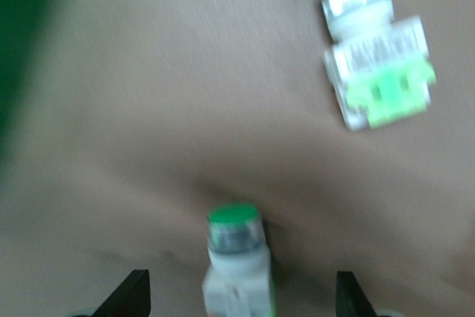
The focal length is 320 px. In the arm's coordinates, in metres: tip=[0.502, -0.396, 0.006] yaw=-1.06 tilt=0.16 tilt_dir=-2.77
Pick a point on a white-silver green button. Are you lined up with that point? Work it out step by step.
White-silver green button: at (237, 273)
Going straight down, the gripper lands at: (244, 278)
Error right in the picture ~ -0.002 m
Error up in the picture ~ 0.013 m
Picture right, in the arm's axes = (cos(yaw), sin(yaw)) = (cos(-1.06), sin(-1.06)) = (0.489, -0.872)
Picture up, in the arm's axes = (-sin(yaw), cos(yaw)) = (0.872, 0.489)
Move = error right * picture right + error up * picture up = -0.002 * (0.489, -0.872) + 0.013 * (0.872, 0.489) = (0.010, 0.008) m
Target = tip + move = (0.502, -0.396) + (0.010, 0.008) = (0.512, -0.388) m
Distance to move = sqrt(0.010**2 + 0.008**2) = 0.013 m
Lined up (within 0.02 m)? 0.013 < 0.02, so yes
